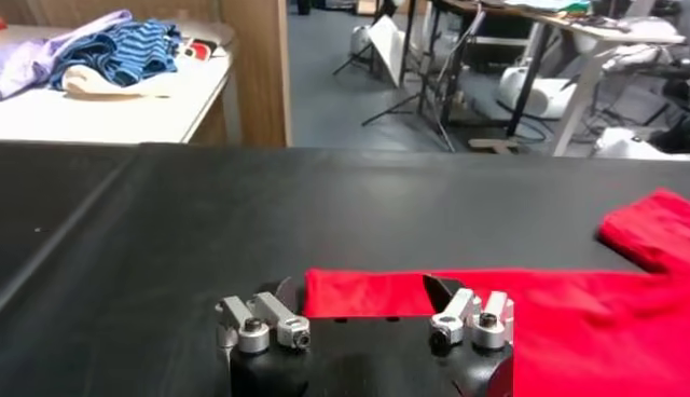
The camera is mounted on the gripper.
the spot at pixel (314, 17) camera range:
4898 millimetres.
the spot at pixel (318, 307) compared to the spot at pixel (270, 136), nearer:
The spot at pixel (318, 307).
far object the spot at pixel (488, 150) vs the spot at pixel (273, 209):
The spot at pixel (488, 150).
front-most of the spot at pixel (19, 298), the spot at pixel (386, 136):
The spot at pixel (19, 298).
